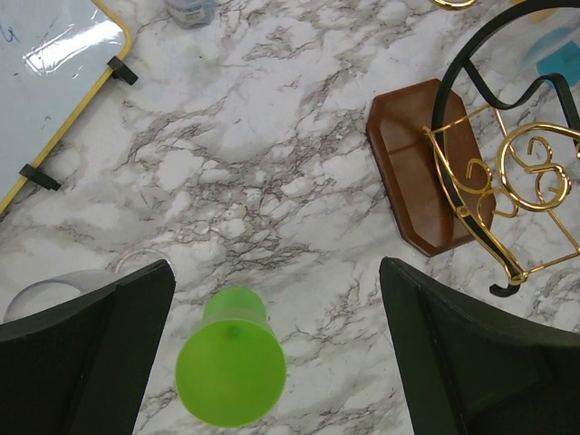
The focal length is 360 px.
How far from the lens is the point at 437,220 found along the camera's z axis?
44.8 cm

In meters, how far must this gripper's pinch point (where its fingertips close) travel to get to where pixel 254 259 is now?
0.287

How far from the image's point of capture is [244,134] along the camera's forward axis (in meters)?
0.433

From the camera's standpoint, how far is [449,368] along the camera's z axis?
0.087 metres

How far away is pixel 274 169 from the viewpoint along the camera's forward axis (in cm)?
43.7

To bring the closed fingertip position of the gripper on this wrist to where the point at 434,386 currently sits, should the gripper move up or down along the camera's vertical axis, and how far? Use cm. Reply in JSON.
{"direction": "down", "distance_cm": 2.7}

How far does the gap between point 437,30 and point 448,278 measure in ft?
1.089

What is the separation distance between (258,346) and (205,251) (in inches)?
7.25

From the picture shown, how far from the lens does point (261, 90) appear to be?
17.22 inches

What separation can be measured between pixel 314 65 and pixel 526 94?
245mm

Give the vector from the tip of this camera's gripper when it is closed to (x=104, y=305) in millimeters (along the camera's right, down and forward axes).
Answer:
(-44, 4, -53)

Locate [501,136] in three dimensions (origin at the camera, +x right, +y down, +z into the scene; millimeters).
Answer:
(285, -117, 481)

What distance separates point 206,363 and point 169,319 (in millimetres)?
173

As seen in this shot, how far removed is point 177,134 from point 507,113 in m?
0.440

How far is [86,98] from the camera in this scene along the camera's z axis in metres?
0.383

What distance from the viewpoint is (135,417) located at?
0.368 feet

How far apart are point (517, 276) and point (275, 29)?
0.402 meters

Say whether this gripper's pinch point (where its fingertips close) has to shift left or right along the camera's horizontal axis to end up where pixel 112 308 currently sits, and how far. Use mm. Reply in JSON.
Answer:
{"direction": "left", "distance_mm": 43}

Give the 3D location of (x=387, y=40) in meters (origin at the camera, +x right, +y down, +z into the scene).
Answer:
(0.123, -0.238, 0.462)

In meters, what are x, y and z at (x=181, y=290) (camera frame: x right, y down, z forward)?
(-0.132, 0.080, 0.419)

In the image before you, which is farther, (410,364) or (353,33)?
(353,33)

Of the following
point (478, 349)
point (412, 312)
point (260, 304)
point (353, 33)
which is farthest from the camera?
point (353, 33)

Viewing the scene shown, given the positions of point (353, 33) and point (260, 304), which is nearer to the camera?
point (260, 304)

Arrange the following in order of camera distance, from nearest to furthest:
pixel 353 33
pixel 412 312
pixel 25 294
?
pixel 412 312 → pixel 25 294 → pixel 353 33

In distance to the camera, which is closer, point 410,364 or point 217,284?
point 410,364

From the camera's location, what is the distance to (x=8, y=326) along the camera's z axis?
79mm

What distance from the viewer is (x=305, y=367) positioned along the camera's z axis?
1.435ft
